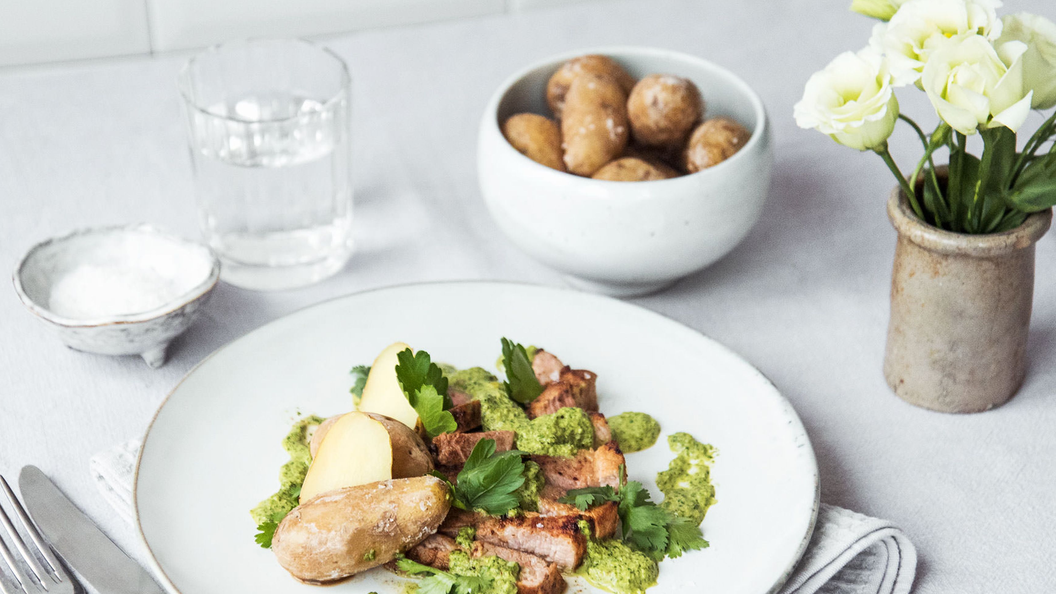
The physical width of the bowl of small potatoes seen at column 625, row 165 comes out to 0.14 m.
The width of the glass of water seen at column 272, row 159 is 0.08 m.
Seen from the camera, the bowl of small potatoes seen at column 625, row 165 lies at a depth of 0.76 m.
The camera sees the glass of water seen at column 272, row 159 at a depth of 0.79 m.
